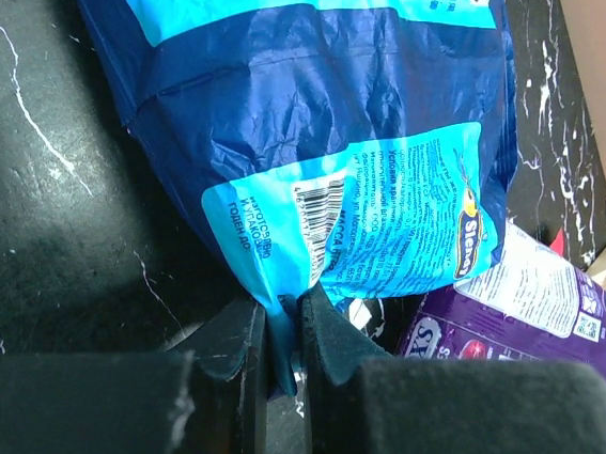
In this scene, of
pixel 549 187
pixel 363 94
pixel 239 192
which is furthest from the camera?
pixel 549 187

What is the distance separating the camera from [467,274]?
18.9cm

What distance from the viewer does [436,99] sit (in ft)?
0.483

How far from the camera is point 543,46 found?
301 mm

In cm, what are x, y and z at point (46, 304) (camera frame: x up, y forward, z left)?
(-2.4, 12.5, 7.8)

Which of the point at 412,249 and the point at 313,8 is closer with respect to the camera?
the point at 313,8

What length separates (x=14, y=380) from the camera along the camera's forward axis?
0.031m

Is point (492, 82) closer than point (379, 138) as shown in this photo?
No

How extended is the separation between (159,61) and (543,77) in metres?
0.300

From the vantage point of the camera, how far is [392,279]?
0.165 metres

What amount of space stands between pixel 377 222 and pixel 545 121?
0.813 ft

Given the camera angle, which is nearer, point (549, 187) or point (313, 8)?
point (313, 8)

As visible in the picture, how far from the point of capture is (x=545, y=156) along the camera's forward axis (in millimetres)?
321

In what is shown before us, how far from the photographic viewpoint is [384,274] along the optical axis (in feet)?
0.524

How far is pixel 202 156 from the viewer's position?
10.2 cm

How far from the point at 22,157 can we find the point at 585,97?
1.329 feet

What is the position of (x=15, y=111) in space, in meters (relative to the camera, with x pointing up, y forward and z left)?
(0.033, 0.115, 0.081)

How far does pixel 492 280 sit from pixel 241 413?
186 millimetres

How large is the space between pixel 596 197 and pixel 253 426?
42.7 centimetres

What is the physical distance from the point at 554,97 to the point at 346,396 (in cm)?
35.3

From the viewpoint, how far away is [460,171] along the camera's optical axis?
0.538 ft

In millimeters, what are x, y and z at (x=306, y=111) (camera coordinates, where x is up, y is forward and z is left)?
(30, 110, -1)

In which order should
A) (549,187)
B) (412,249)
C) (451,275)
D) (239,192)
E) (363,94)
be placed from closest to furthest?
(239,192) → (363,94) → (412,249) → (451,275) → (549,187)
